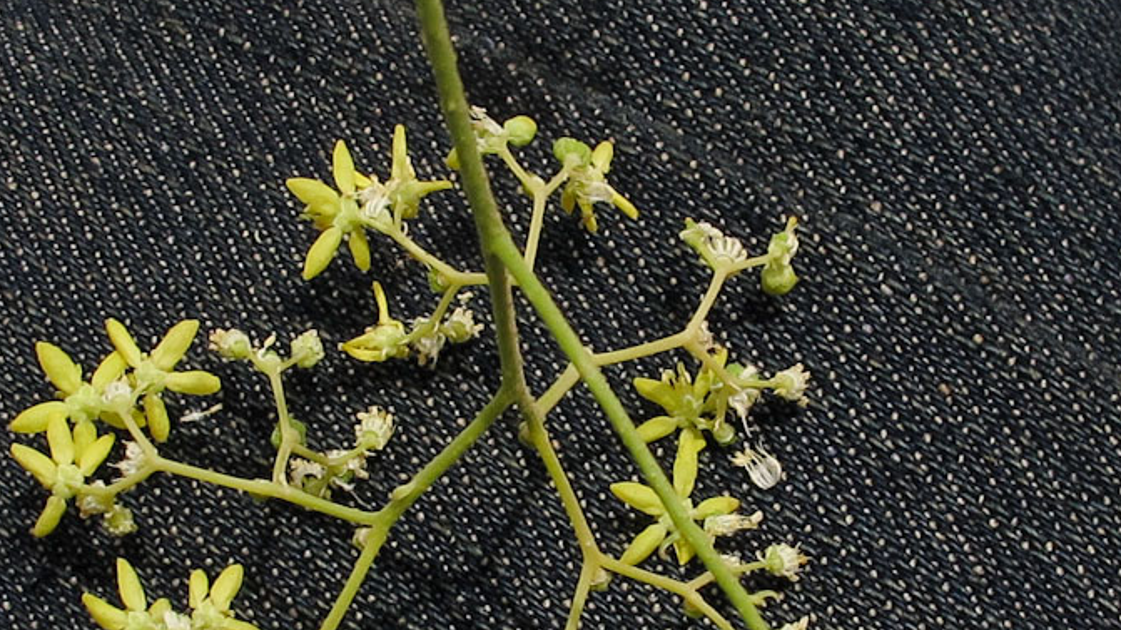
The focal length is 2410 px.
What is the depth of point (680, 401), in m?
0.217
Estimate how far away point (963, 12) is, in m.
0.238
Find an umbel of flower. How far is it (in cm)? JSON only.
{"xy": [119, 381], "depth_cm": 21.3}
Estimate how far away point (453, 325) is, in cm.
22.4
